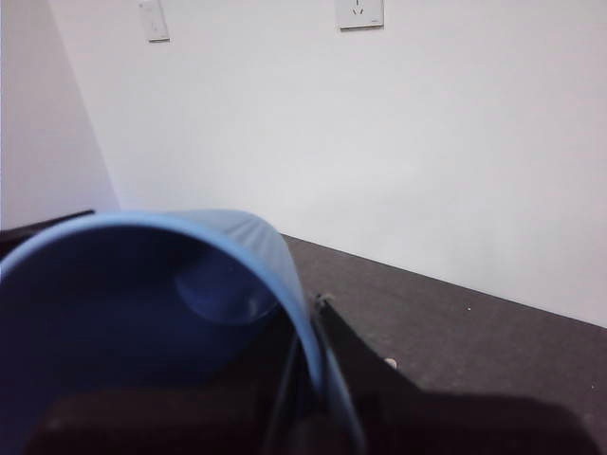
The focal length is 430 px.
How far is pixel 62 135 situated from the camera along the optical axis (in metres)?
1.24

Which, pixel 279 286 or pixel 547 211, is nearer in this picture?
pixel 279 286

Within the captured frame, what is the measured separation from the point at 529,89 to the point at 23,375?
0.68 metres

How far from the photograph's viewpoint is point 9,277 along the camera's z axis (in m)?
0.11

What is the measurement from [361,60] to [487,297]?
48.6 cm

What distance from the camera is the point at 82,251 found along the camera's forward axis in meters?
0.13

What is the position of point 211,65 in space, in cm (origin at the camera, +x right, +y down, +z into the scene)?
(-21.9, -35.2, 94.2)

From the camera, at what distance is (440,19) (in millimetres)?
638

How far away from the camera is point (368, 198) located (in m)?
0.87

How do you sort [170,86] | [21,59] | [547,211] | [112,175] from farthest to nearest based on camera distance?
[112,175] > [21,59] > [170,86] > [547,211]

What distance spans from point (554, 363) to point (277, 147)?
0.66 m

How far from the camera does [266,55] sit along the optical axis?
33.32 inches

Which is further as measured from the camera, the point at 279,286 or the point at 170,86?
the point at 170,86

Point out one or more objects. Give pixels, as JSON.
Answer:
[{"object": "open-mouthed cup", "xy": [275, 256]}]

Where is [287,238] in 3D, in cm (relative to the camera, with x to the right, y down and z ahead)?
(-5.9, 3.1, 108.2)

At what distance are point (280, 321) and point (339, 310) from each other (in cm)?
71.3

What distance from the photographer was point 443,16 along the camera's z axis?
635 millimetres

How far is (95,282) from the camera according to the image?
142 millimetres
